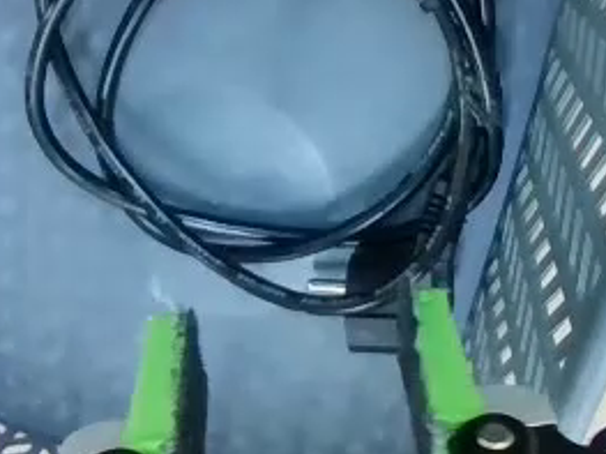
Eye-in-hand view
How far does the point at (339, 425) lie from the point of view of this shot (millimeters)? About 342 millimeters.
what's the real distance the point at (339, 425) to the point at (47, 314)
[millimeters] About 130 millimeters.
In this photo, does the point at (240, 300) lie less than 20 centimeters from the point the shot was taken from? Nope.
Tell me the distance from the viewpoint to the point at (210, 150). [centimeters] About 29.4 centimeters.
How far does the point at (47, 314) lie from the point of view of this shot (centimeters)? About 34.1 centimeters.
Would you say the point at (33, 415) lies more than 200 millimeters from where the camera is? Yep.
